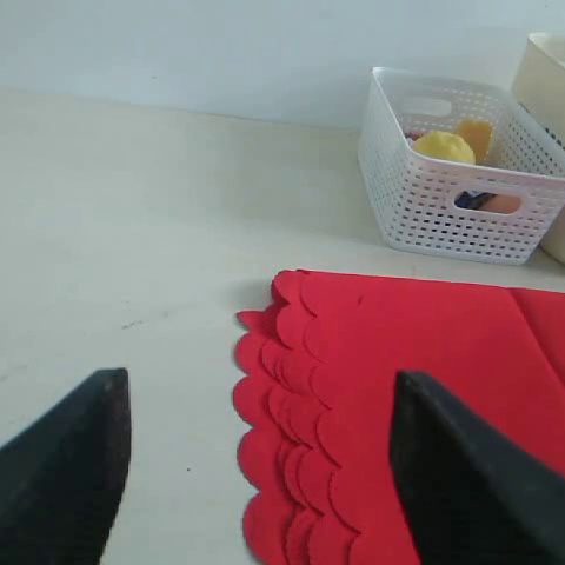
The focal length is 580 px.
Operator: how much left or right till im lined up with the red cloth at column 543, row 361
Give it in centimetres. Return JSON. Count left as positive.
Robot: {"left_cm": -19.0}
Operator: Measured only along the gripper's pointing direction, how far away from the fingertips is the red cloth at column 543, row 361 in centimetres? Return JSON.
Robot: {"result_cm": 24.4}
